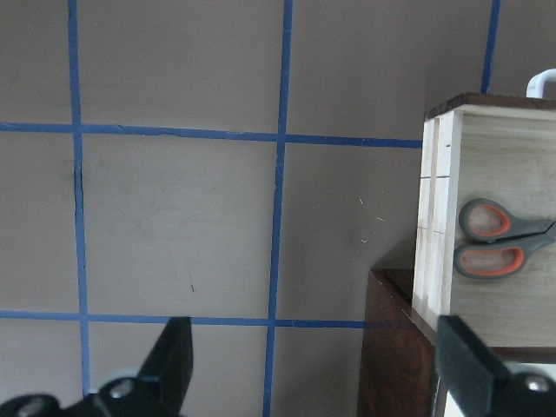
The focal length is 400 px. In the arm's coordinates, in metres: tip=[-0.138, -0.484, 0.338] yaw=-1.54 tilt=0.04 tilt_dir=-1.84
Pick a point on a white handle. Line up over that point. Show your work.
White handle: pixel (535, 87)
Going straight down, the gripper lands at: (280, 223)
Offset right in the picture ≈ 0.286 m
Offset up in the picture ≈ 0.157 m
Picture right, in the arm's axes = (cos(yaw), sin(yaw)) = (cos(-1.54), sin(-1.54)) = (0.031, -1.000)
Picture up, in the arm's axes = (-sin(yaw), cos(yaw)) = (1.000, 0.031)
Move = offset right × picture right + offset up × picture up = 0.286 × (0.031, -1.000) + 0.157 × (1.000, 0.031) = (0.166, -0.281) m
Goal = tip + move = (-0.138, -0.484) + (0.166, -0.281) = (0.028, -0.765) m
Distance to move = √(0.166² + (-0.281)²) = 0.326 m
Lined up before moving (within 0.02 m)? 0.326 ≥ 0.02, so no
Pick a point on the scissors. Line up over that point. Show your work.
Scissors: pixel (510, 239)
Going straight down, the gripper lands at: (280, 223)
Offset right in the picture ≈ 0.220 m
Offset up in the picture ≈ -0.001 m
Picture right, in the arm's axes = (cos(yaw), sin(yaw)) = (cos(-1.54), sin(-1.54)) = (0.031, -1.000)
Picture up, in the arm's axes = (-sin(yaw), cos(yaw)) = (1.000, 0.031)
Move = offset right × picture right + offset up × picture up = 0.220 × (0.031, -1.000) + (-0.001) × (1.000, 0.031) = (0.006, -0.220) m
Goal = tip + move = (-0.138, -0.484) + (0.006, -0.220) = (-0.132, -0.704) m
Distance to move = √(0.006² + (-0.220)²) = 0.220 m
Lined up before moving (within 0.02 m)? 0.220 ≥ 0.02, so no
